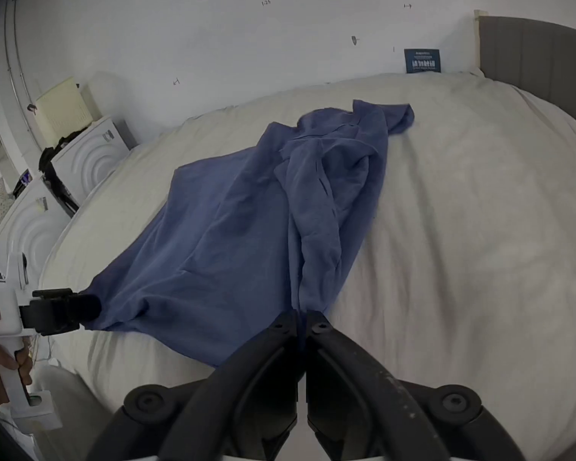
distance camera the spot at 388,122 Approx. 31.4 cm.
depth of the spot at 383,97 Approx. 46.2 cm.
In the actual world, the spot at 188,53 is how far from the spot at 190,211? Approx. 109.0 cm.
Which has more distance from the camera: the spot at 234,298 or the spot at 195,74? The spot at 195,74.
